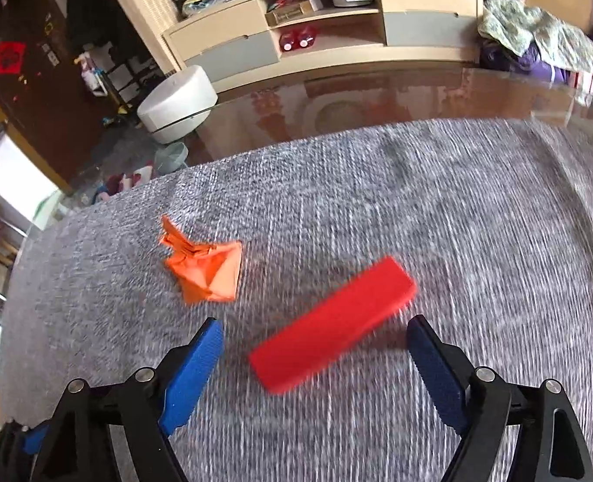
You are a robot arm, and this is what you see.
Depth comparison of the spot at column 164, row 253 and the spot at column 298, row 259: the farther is the spot at column 164, row 253.
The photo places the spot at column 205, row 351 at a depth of 10 cm.
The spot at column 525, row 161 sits 14 cm from the camera.
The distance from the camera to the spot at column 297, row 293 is 14 cm.
